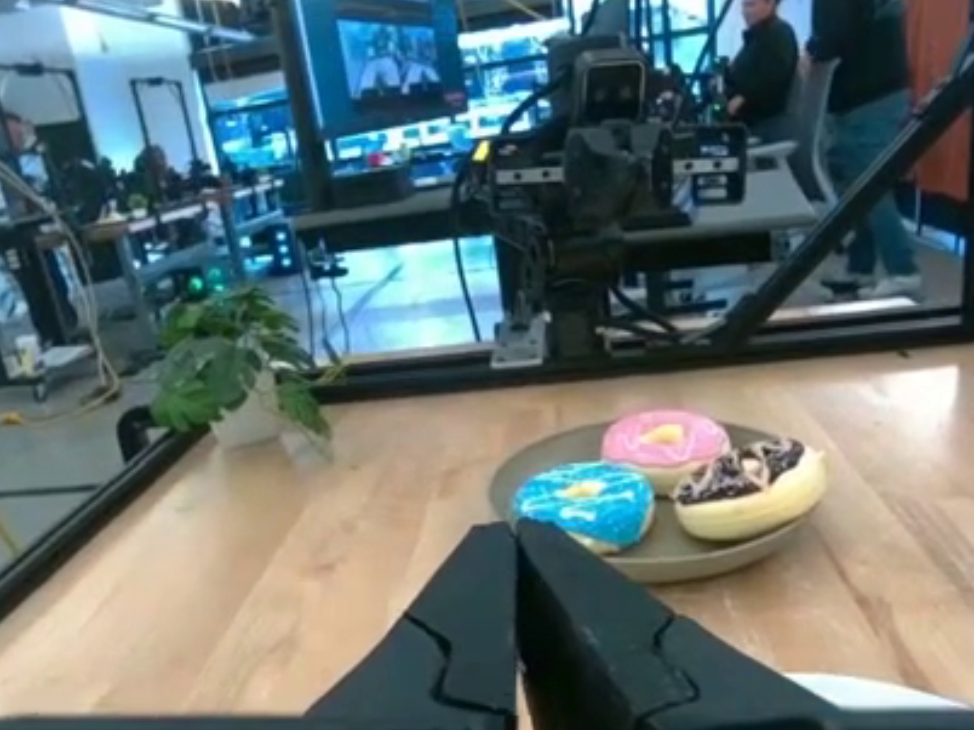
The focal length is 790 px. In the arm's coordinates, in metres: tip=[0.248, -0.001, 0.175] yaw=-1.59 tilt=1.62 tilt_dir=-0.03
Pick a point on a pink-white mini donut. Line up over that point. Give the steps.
Pink-white mini donut: at (665, 442)
Where the gripper would land: below the picture
Offset right in the picture ≈ 0.124 m
Offset up in the picture ≈ 0.380 m
Picture right, in the arm's axes = (cos(yaw), sin(yaw)) = (cos(-1.59), sin(-1.59)) = (-0.019, -1.000)
Picture up, in the arm's axes = (-sin(yaw), cos(yaw)) = (1.000, -0.019)
Move = offset right × picture right + offset up × picture up = 0.124 × (-0.019, -1.000) + 0.380 × (1.000, -0.019) = (0.378, -0.131) m
Target = tip + move = (0.248, -0.001) + (0.378, -0.131) = (0.626, -0.132) m
Length of the move = √(0.378² + (-0.131)²) = 0.400 m
Lined up before the move (within 0.02 m)? 0.400 ≥ 0.02, so no
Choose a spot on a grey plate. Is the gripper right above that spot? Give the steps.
Grey plate: at (672, 556)
Where the gripper would land: below the picture
Offset right in the picture ≈ 0.099 m
Offset up in the picture ≈ 0.284 m
Picture right, in the arm's axes = (cos(yaw), sin(yaw)) = (cos(-1.59), sin(-1.59)) = (-0.019, -1.000)
Picture up, in the arm's axes = (-sin(yaw), cos(yaw)) = (1.000, -0.019)
Move = offset right × picture right + offset up × picture up = 0.099 × (-0.019, -1.000) + 0.284 × (1.000, -0.019) = (0.282, -0.104) m
Target = tip + move = (0.248, -0.001) + (0.282, -0.104) = (0.530, -0.105) m
Length of the move = √(0.282² + (-0.104)²) = 0.301 m
Lined up (within 0.02 m)? 0.301 ≥ 0.02, so no
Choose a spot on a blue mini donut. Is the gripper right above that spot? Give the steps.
Blue mini donut: at (589, 495)
Where the gripper would land: below the picture
Offset right in the picture ≈ 0.063 m
Offset up in the picture ≈ 0.324 m
Picture right, in the arm's axes = (cos(yaw), sin(yaw)) = (cos(-1.59), sin(-1.59)) = (-0.019, -1.000)
Picture up, in the arm's axes = (-sin(yaw), cos(yaw)) = (1.000, -0.019)
Move = offset right × picture right + offset up × picture up = 0.063 × (-0.019, -1.000) + 0.324 × (1.000, -0.019) = (0.323, -0.069) m
Target = tip + move = (0.248, -0.001) + (0.323, -0.069) = (0.571, -0.070) m
Length of the move = √(0.323² + (-0.069)²) = 0.330 m
Lined up (within 0.02 m)? 0.330 ≥ 0.02, so no
